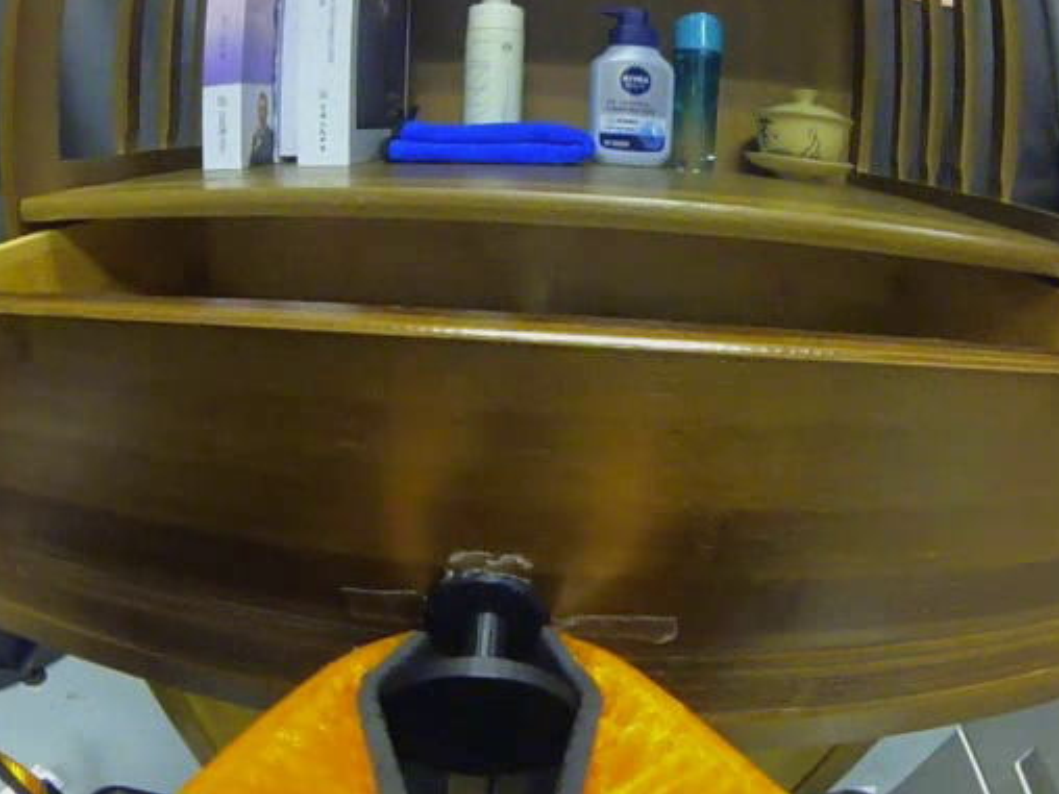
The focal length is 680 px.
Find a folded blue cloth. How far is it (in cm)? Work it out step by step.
Position in the image: (488, 142)
Opposite edges: (388, 142), (597, 145)
Span in the image = √((597 − 388)² + (145 − 142)²) = 209 px
Physical span ≈ 13.5 cm
Depth = focal length × physical span ÷ span in the image = 680 × 13.5 ÷ 209 = 43.9 cm
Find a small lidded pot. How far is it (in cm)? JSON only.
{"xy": [803, 130], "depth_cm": 44.5}
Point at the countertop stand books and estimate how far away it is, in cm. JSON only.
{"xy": [317, 13], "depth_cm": 35.6}
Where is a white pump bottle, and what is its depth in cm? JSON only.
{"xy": [495, 38], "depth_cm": 44.2}
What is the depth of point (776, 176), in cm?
48.2
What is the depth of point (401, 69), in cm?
47.8
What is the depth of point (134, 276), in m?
0.342
